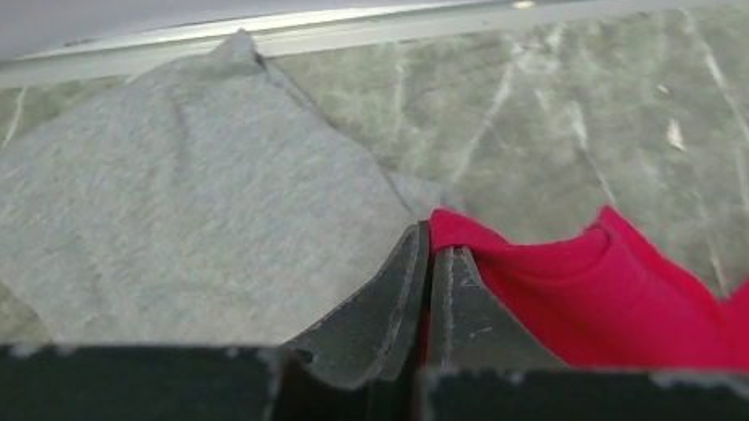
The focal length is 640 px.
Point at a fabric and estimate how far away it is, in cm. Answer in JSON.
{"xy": [190, 207], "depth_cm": 33.8}
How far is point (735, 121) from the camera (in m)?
0.396
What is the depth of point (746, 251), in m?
0.367
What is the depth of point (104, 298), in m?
0.319
